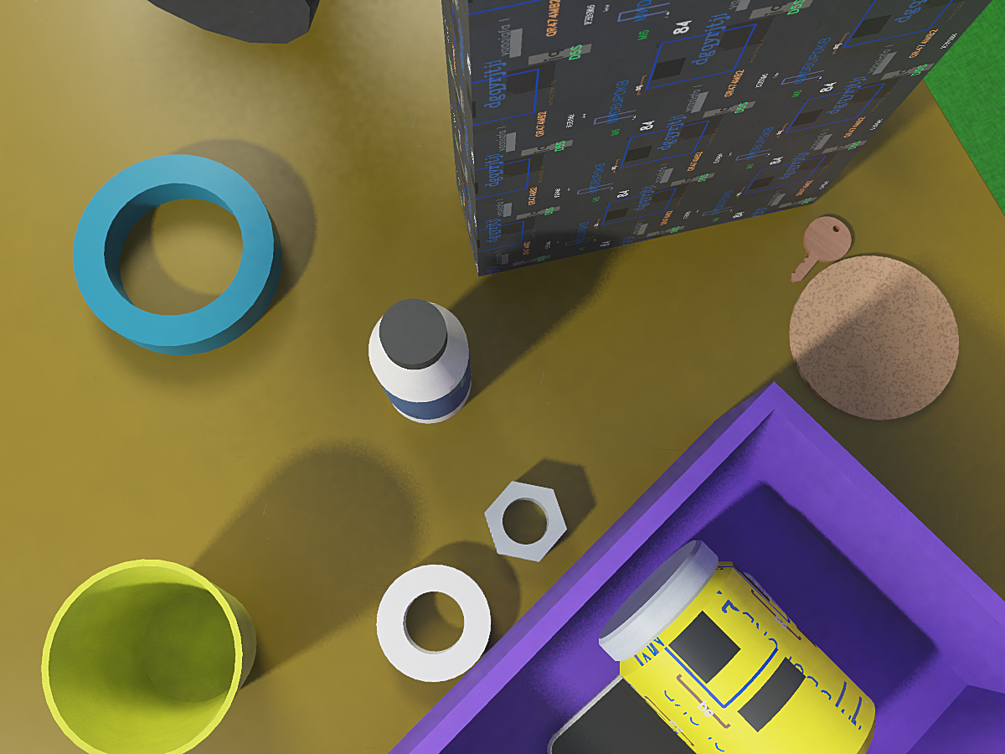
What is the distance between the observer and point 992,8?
55.02 inches

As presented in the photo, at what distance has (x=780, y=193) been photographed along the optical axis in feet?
1.84

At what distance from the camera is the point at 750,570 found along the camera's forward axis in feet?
1.82

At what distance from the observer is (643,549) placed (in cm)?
55.6

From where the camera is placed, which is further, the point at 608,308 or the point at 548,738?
the point at 608,308

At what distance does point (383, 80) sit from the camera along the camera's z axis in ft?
2.00

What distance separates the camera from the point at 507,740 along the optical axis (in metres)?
0.54

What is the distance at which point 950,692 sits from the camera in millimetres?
544

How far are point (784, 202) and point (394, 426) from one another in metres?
0.25

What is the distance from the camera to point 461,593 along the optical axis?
53.5 cm

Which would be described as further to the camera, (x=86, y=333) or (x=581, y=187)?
(x=86, y=333)

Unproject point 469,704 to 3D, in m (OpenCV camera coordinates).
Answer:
(-0.014, 0.137, 0.428)

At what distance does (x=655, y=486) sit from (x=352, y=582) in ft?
0.56

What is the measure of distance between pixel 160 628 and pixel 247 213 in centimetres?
22.9

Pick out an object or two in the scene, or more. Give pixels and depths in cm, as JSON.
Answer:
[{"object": "key", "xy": [822, 244], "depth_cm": 58.9}, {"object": "bottle", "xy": [421, 360], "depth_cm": 45.2}]

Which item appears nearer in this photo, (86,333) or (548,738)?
(548,738)

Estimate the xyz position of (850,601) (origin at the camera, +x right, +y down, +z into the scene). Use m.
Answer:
(0.188, 0.121, 0.553)

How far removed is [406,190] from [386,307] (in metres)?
0.07
